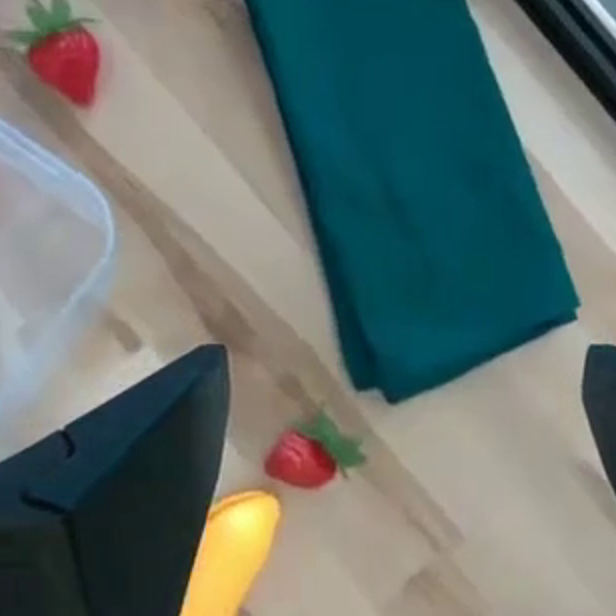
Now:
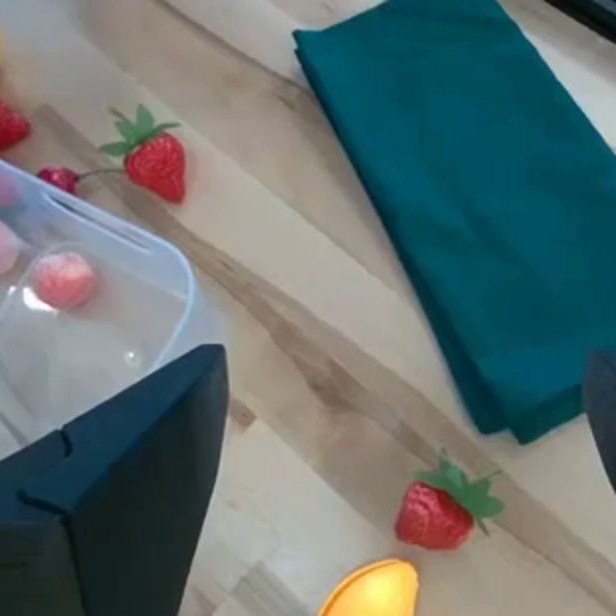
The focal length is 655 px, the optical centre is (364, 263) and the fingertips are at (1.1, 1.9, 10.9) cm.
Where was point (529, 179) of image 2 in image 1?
[444, 160]
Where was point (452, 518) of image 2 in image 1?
[320, 466]
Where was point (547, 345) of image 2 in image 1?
[430, 322]
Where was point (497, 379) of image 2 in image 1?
[380, 345]
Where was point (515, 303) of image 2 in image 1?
[409, 278]
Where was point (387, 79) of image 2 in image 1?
[329, 24]
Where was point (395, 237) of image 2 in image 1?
[310, 194]
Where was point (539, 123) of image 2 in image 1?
[465, 107]
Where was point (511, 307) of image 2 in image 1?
[405, 281]
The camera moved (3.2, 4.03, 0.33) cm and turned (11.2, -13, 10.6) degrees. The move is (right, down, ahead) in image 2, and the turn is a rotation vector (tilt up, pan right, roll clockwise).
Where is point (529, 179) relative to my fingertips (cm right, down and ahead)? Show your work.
Match in image 1: (444, 160)
Lens distortion: small
Without the rotation = (444, 160) rotated by (-11.2, 13, -10.6) degrees = (590, 259)
Parallax in y = 259 - 179 = 80 px
Pixels from centre = 259 - 263 = -4 px
Depth = (focal length * move down - pixels from centre * move ahead) / parallax = (655 * 4.03 - (-4) * 0.33) / 80 = (2639.65 - (-1.32)) / 80 = 2640.97 / 80 = 33.0 cm
Right of the camera = (x - centre x) * depth / focal length = (529 - 364) * 33.0 / 655 = 8.3 cm
Down from the camera = (y - centre y) * depth / focal length = (179 - 263) * 33.0 / 655 = -4.2 cm
From the fingertips = (right, down, depth) - fingertips = (8.3, -4.2, 33.0) - (1.1, 1.9, 10.9) = (7.2, -6.1, 22.1) cm
Between the fingers? no
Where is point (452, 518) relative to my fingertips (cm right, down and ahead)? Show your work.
Match in image 1: (320, 466)
Lens distortion: small
Without the rotation = (320, 466) rotated by (-11.2, 13, -10.6) degrees = (527, 613)
Parallax in y = 613 - 518 = 95 px
Pixels from centre = 613 - 263 = 350 px
Depth = (focal length * move down - pixels from centre * move ahead) / parallax = (655 * 4.03 - 350 * 0.33) / 95 = (2639.65 - 115.5) / 95 = 2524.15 / 95 = 26.6 cm
Right of the camera = (x - centre x) * depth / focal length = (452 - 364) * 26.6 / 655 = 3.6 cm
Down from the camera = (y - centre y) * depth / focal length = (518 - 263) * 26.6 / 655 = 10.4 cm
From the fingertips = (right, down, depth) - fingertips = (3.6, 10.4, 26.6) - (1.1, 1.9, 10.9) = (2.5, 8.5, 15.7) cm
Between the fingers? no
